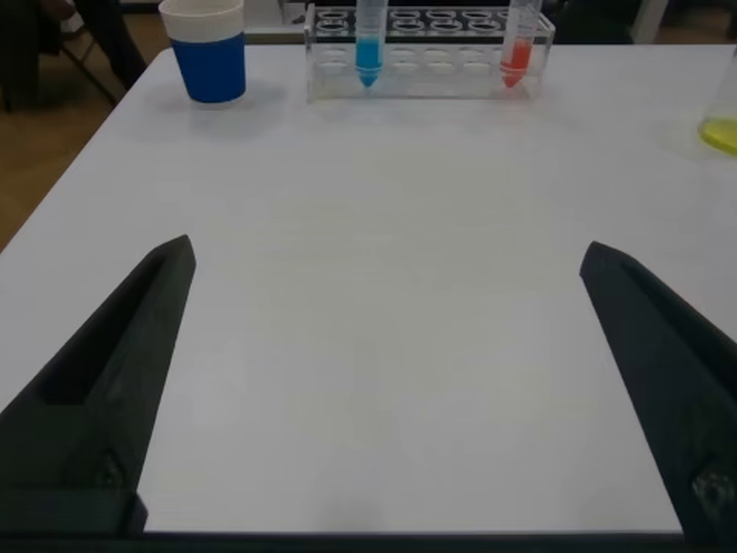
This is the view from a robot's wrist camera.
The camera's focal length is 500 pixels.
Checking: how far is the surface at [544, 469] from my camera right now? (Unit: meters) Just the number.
0.239
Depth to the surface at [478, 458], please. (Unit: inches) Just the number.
9.5
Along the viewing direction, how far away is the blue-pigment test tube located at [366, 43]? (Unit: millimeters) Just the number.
473
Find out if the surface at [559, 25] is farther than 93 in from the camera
Nope
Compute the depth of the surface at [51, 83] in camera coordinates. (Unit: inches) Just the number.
86.9
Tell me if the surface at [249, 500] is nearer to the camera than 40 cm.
Yep
